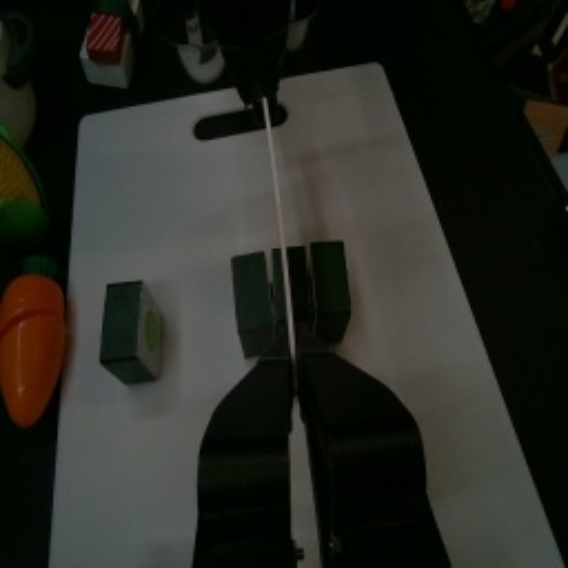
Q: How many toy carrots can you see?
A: One
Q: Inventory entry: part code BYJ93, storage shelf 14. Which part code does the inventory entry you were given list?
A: BYJ93
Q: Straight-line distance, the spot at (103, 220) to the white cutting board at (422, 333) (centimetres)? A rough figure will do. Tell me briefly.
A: Close to 21 centimeters.
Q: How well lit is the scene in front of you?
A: Dimly lit
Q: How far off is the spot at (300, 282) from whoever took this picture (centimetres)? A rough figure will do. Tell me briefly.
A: It's 18 centimeters away.
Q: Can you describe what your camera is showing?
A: A dim view of your black gripper over a white cutting board with dark green blocks on it, with a toy carrot and other items around the board.
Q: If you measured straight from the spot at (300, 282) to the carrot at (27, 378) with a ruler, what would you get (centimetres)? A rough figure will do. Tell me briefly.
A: The distance is about 14 centimeters.
